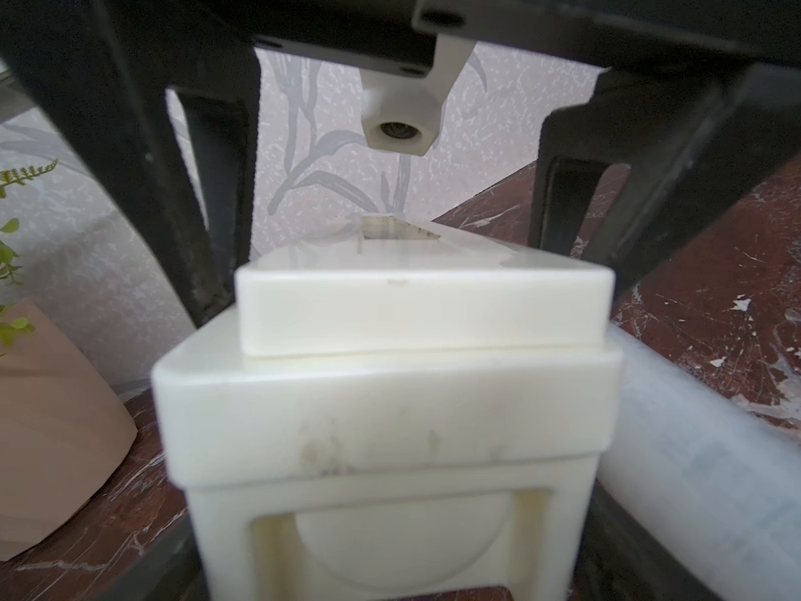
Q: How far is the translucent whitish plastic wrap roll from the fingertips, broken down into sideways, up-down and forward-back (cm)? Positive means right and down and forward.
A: (10.6, 1.1, -0.4)
